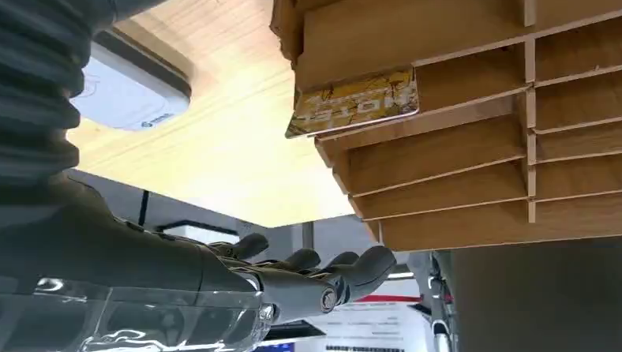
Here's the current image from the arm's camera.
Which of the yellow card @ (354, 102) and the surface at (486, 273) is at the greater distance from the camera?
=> The farther one is the surface at (486, 273).
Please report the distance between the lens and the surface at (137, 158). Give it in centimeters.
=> The camera is 41.0 cm from the surface at (137, 158).
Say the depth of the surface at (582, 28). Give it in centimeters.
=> Roughly 14.5 cm from the viewpoint.
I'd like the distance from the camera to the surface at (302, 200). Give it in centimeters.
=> Roughly 58.8 cm from the viewpoint.
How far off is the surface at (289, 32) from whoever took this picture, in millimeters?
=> About 177 mm from the camera.
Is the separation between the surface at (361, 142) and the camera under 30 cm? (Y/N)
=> Y.
